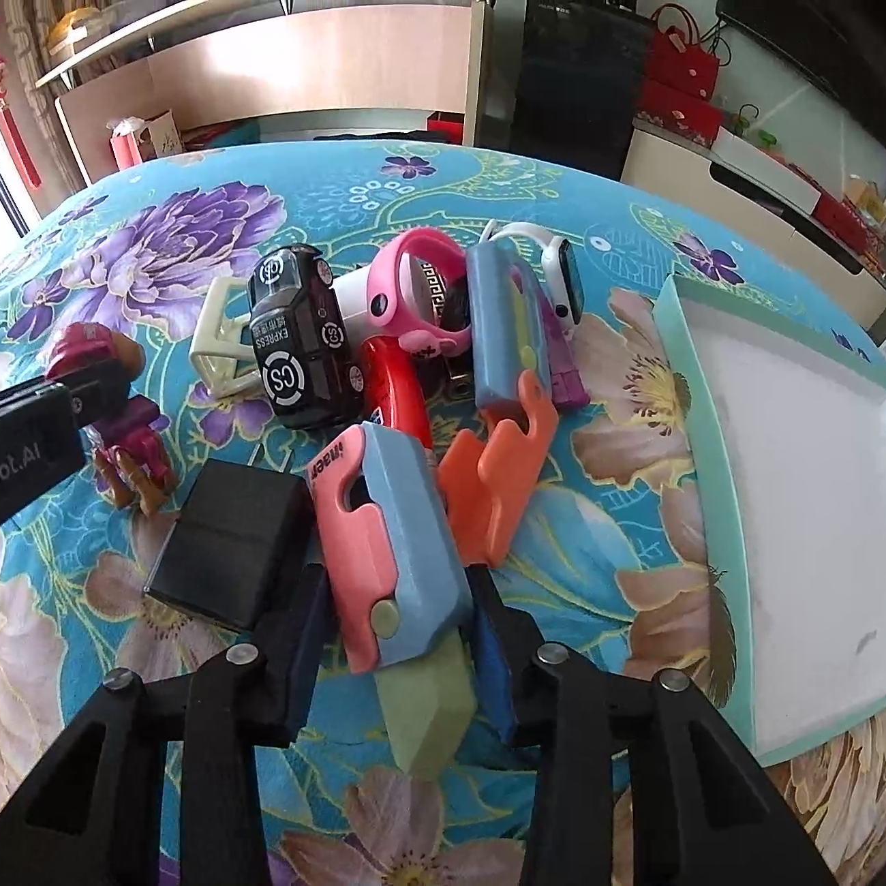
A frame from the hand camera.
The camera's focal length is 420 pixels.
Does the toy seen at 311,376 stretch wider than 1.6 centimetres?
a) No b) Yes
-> b) Yes
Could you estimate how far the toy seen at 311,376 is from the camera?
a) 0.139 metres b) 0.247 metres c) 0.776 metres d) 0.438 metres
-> a) 0.139 metres
